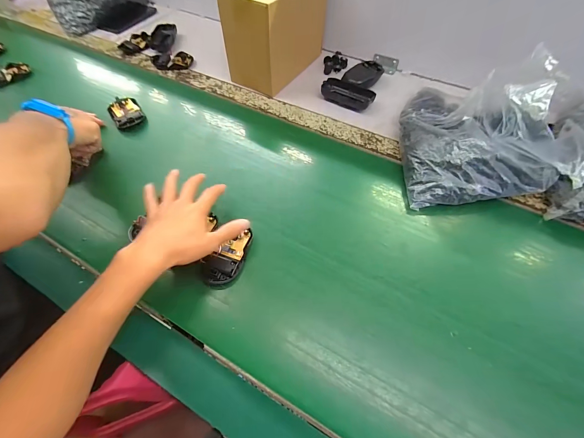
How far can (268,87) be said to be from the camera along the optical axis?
56.1 centimetres

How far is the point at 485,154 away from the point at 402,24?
88.1 centimetres

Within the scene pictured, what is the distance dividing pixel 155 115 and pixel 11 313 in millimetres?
413

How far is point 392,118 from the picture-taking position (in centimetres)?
52.4

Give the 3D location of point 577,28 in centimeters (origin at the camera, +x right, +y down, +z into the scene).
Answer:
(65.5, -43.7, 61.6)

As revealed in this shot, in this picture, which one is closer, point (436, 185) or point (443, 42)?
point (436, 185)

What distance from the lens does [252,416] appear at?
0.28m

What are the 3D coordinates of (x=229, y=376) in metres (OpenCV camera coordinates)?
(-0.071, 0.179, 0.300)

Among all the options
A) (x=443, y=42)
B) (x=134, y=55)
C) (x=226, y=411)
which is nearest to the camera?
(x=226, y=411)

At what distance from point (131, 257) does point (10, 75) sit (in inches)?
28.84

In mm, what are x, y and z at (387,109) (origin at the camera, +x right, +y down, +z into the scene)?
(193, -221, 537)

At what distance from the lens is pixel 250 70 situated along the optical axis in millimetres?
565

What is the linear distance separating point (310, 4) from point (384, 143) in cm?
33.9

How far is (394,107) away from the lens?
540 millimetres

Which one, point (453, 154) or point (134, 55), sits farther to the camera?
point (134, 55)

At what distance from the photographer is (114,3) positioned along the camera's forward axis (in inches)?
30.22

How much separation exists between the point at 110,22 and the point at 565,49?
3.945ft

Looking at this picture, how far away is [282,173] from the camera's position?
0.47m

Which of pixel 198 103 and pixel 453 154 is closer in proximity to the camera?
pixel 453 154

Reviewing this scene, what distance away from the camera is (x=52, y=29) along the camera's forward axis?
2.429ft

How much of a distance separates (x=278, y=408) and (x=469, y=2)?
3.897 ft

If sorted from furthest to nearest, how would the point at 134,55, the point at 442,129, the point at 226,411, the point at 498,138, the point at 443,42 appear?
the point at 443,42
the point at 134,55
the point at 442,129
the point at 498,138
the point at 226,411

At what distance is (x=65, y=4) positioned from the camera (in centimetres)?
71.8
